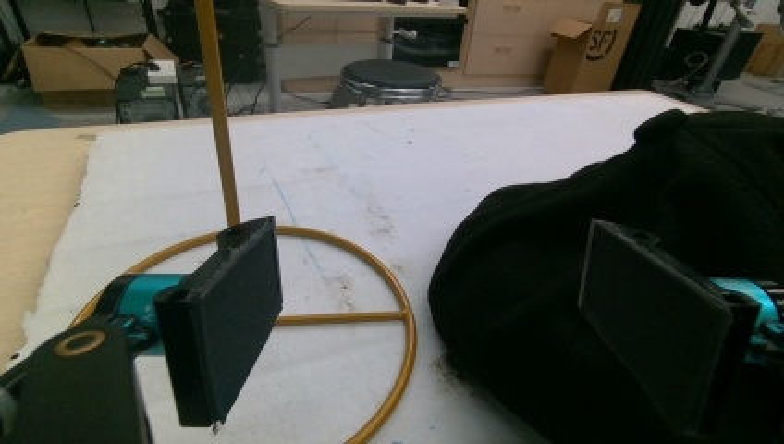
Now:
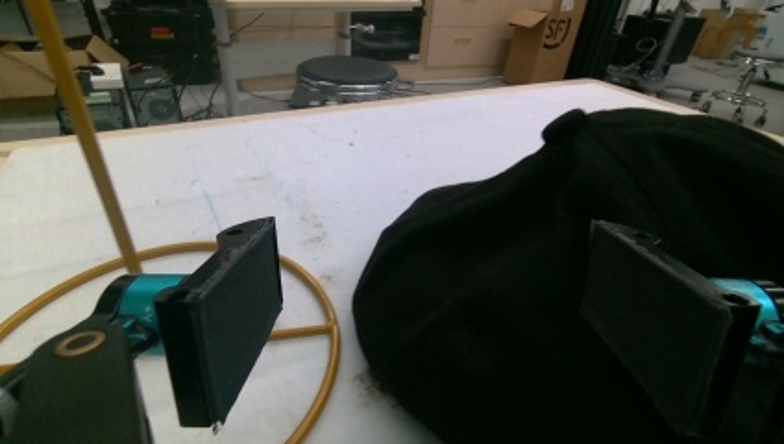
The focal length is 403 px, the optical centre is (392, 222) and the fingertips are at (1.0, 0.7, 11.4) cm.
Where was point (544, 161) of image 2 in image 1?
[638, 160]
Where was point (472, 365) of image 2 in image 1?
[573, 353]
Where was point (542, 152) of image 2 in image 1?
[634, 151]
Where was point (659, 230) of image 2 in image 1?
[778, 228]
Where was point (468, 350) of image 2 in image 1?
[569, 338]
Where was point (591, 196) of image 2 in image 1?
[701, 194]
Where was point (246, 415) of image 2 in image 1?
[330, 389]
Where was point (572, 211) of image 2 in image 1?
[677, 209]
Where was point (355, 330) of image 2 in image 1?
[431, 318]
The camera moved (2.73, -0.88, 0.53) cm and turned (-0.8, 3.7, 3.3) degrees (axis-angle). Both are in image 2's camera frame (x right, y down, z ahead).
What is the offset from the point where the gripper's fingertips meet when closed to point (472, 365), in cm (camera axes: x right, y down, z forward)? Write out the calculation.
Match in image 1: (573, 353)
Lens distortion: small
With the camera's turn undone = (573, 353) rotated by (0.8, -3.7, -3.3) degrees = (549, 334)
Disparity in x = 549 − 472 = 77 px
Pixels from centre = 549 − 392 = 157 px
Depth = (focal length × move right − pixels from centre × move ahead) / disparity = (403 × 2.73 − 157 × 0.53) / 77 = (1100.19 − 83.21) / 77 = 1016.98 / 77 = 13.2 cm
Right of the camera = (x − centre x) × depth / focal length = (472 − 392) × 13.2 / 403 = 2.6 cm
Down from the camera = (y − centre y) × depth / focal length = (365 − 222) × 13.2 / 403 = 4.7 cm
Offset = (right, down, depth) − fingertips = (2.6, 4.7, 13.2) − (1.0, 0.7, 11.4) = (1.6, 4.0, 1.8) cm
Is that point where the fingertips would close? no
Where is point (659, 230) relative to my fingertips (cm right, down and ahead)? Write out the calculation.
Match in image 1: (778, 228)
Lens distortion: small
With the camera's turn undone = (778, 228) rotated by (0.8, -3.7, -3.3) degrees = (731, 202)
Disparity in x = 731 − 659 = 72 px
Pixels from centre = 731 − 392 = 339 px
Depth = (focal length × move right − pixels from centre × move ahead) / disparity = (403 × 2.73 − 339 × 0.53) / 72 = (1100.19 − 179.67) / 72 = 920.52 / 72 = 12.8 cm
Right of the camera = (x − centre x) × depth / focal length = (659 − 392) × 12.8 / 403 = 8.5 cm
Down from the camera = (y − centre y) × depth / focal length = (230 − 222) × 12.8 / 403 = 0.3 cm
Offset = (right, down, depth) − fingertips = (8.5, 0.3, 12.8) − (1.0, 0.7, 11.4) = (7.5, -0.4, 1.4) cm
Is that point where the fingertips would close? no
